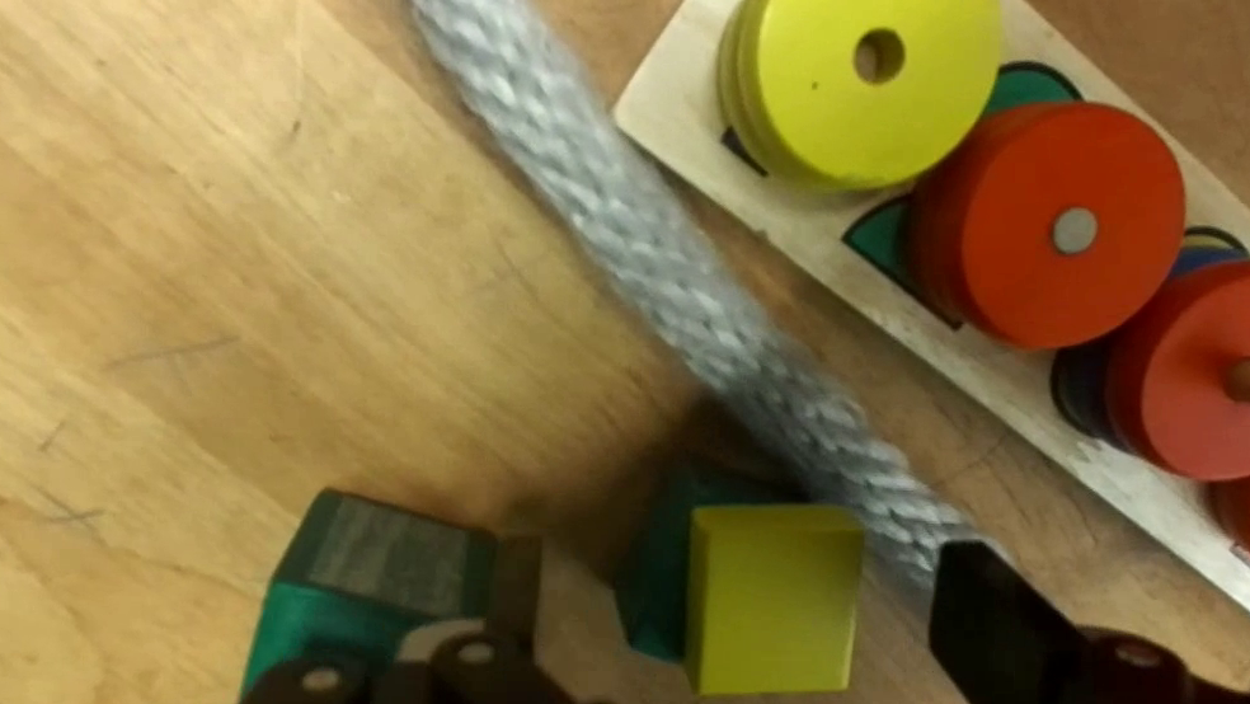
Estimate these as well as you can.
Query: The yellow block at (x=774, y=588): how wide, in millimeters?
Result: 28 mm
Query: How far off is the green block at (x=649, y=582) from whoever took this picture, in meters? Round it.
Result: 0.17 m
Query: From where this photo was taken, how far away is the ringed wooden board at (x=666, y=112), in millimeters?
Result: 152 mm
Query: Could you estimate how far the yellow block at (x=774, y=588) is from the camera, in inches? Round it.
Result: 6 in
